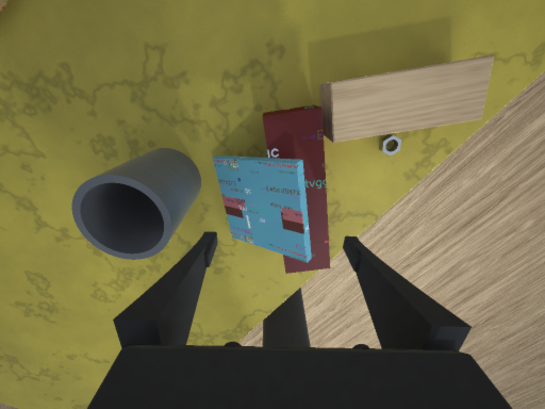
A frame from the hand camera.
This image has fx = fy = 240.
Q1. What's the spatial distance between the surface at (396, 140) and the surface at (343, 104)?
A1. 6 cm

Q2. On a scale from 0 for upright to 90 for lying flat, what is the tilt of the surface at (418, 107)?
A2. 90 deg

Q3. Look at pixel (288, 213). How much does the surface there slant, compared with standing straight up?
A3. 52 deg

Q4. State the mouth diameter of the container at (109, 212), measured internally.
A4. 4 cm

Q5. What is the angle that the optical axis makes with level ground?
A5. 65 deg

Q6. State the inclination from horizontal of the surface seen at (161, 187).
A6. 90 deg

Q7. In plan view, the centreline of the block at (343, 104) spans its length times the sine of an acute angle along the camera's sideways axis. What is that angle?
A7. 83 deg

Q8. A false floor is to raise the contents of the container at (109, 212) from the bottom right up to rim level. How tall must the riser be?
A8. 6 cm

